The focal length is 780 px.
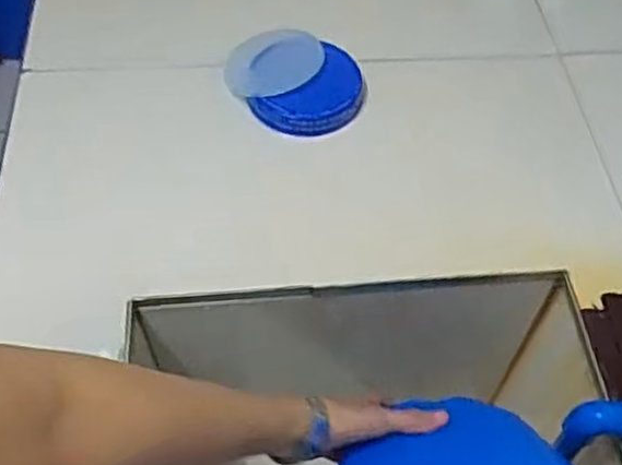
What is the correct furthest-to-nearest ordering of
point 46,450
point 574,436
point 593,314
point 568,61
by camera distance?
point 568,61 → point 593,314 → point 574,436 → point 46,450

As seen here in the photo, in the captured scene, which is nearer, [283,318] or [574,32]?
[283,318]

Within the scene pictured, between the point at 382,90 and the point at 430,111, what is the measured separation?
0.235 ft

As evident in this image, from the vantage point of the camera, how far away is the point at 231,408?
0.51 m

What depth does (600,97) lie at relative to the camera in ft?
2.89

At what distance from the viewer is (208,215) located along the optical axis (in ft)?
2.61

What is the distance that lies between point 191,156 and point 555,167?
375mm

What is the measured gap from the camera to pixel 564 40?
3.183 feet

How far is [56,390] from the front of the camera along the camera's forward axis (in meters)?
0.41

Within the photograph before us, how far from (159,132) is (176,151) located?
0.110ft

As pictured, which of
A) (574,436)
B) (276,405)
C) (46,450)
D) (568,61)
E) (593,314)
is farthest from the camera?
(568,61)

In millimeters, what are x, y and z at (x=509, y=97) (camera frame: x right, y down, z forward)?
(213, -145, 815)

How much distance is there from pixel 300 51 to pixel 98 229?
277mm

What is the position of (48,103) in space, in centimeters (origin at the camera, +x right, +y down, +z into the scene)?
(-28.6, -14.2, 85.8)

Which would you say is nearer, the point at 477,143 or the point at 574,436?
the point at 574,436

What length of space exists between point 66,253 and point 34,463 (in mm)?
413

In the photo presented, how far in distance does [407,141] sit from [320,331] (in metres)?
0.23

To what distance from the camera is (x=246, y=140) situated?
2.652ft

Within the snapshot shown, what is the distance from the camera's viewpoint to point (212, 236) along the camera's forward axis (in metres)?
0.79

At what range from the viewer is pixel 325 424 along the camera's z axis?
0.58 m

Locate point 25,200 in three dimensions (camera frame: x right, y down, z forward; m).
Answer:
(-0.289, -0.034, 0.807)

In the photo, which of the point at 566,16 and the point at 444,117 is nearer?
the point at 444,117

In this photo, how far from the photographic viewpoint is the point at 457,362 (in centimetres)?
84.3
